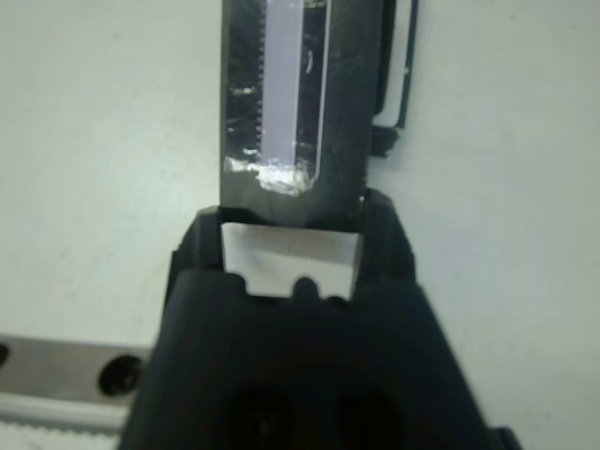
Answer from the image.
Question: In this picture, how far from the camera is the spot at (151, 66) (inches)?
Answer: 6.5 in

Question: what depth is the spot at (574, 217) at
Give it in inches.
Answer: 5.2 in

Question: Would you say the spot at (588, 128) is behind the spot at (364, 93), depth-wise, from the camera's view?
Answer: Yes

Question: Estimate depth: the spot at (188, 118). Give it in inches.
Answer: 6.1 in

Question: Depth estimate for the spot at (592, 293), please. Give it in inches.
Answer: 4.8 in

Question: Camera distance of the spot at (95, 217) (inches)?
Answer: 5.8 in

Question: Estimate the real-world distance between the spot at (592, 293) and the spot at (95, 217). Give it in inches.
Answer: 9.7 in

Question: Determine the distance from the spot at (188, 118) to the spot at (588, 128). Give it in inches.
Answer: 8.5 in

